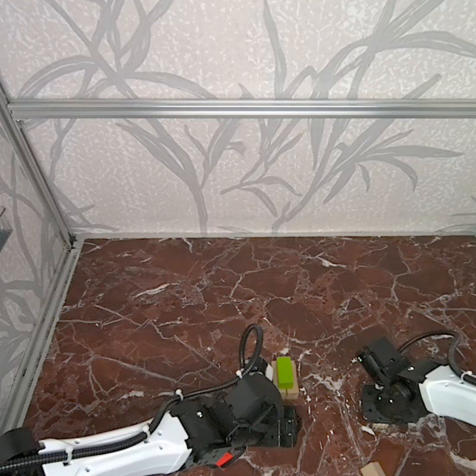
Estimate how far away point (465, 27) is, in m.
0.867
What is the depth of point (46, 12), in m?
0.834
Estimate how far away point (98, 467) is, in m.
0.472
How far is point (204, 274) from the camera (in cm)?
116.0
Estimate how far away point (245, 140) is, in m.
1.057
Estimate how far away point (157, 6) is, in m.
0.832
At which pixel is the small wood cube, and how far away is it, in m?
(372, 473), 0.829 m
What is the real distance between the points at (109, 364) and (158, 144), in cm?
53.1
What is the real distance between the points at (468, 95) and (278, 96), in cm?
42.3
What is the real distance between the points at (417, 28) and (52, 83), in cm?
76.4
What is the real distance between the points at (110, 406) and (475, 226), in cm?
109.1
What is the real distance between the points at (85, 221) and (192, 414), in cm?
83.6
